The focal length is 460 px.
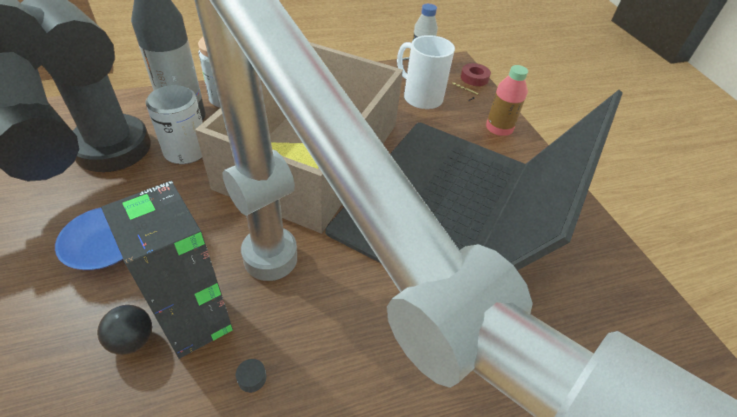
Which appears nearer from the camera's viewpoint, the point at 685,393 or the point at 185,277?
the point at 685,393

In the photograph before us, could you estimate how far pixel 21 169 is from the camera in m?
0.570

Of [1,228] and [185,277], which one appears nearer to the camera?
[185,277]

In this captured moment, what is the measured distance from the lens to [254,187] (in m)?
0.502

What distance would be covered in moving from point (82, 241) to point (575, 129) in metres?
0.735

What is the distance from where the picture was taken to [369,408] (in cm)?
51.9

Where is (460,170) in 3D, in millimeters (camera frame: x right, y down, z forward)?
(157, -65, 784)

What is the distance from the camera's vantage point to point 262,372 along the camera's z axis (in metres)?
0.522

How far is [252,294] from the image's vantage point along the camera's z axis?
60.9 cm

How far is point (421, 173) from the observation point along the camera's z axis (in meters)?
0.773

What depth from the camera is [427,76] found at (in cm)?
86.6

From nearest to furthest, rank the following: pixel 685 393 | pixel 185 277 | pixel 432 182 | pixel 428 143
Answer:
pixel 685 393
pixel 185 277
pixel 432 182
pixel 428 143

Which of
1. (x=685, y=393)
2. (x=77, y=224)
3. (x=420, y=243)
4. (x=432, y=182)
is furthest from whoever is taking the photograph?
(x=432, y=182)

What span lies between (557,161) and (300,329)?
1.405 ft

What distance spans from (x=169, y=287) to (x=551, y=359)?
1.205 ft

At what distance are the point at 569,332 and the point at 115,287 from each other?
60.2 cm

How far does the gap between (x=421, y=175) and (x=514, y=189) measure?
154 mm

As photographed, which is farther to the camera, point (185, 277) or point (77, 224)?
point (77, 224)

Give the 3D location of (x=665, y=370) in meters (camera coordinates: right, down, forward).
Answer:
(0.129, 0.071, 0.199)

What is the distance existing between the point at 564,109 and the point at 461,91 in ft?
5.292

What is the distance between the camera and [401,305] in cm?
25.1

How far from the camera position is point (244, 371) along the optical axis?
521 millimetres

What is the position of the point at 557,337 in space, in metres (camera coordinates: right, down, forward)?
(0.095, 0.065, 0.230)
